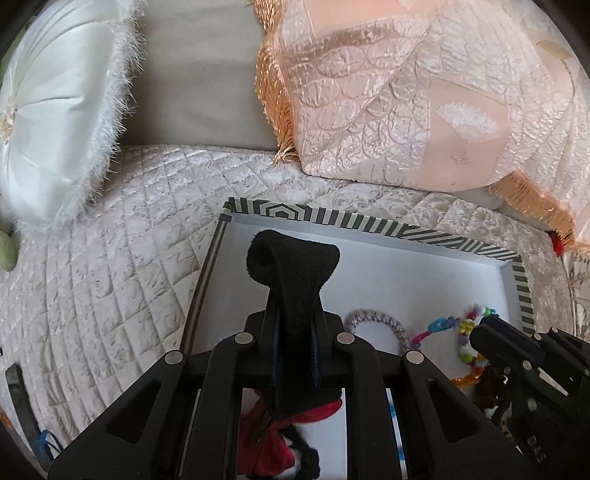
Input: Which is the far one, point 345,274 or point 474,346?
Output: point 345,274
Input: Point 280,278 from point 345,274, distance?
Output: 9.2 centimetres
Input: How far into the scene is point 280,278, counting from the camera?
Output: 10.4 centimetres
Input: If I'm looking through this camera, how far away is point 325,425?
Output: 12.1 centimetres
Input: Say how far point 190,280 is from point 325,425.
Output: 15.7 centimetres
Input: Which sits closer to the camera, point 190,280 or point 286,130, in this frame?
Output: point 190,280
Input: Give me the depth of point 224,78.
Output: 21.3 centimetres
